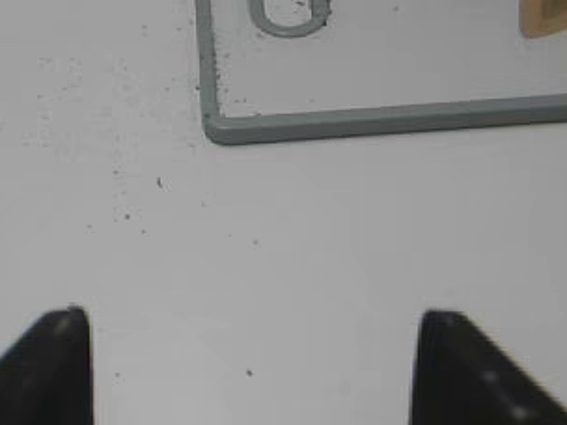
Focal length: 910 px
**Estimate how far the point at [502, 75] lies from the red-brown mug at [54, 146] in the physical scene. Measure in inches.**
I don't see a red-brown mug.

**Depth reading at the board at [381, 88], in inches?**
16.7 inches

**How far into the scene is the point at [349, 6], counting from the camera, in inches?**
17.8 inches

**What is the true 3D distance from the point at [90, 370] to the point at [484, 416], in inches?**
1.9 inches

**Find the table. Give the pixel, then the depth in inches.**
[103, 127], 16.5 inches

